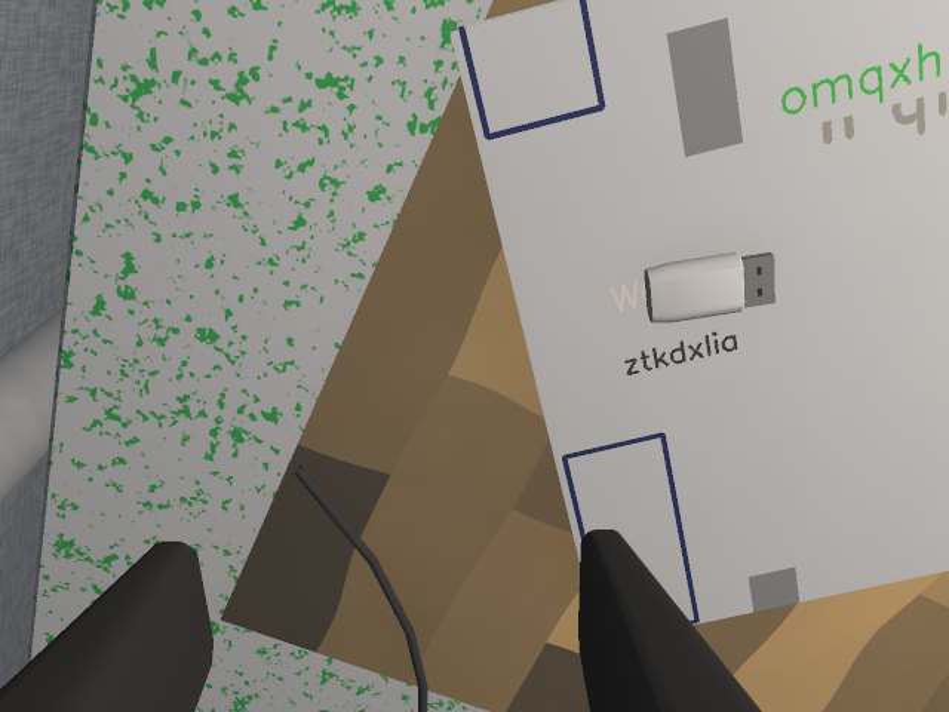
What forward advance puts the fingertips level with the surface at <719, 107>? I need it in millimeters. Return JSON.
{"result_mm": 147}
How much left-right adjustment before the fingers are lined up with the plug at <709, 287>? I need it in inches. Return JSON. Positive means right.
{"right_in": 2.9}
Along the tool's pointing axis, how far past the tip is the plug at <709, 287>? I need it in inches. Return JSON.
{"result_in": 5.4}
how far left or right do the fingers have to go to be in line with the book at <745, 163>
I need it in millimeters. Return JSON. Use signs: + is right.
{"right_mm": 83}
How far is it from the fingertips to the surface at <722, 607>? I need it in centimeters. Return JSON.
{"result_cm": 21.4}
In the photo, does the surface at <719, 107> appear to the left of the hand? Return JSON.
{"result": false}
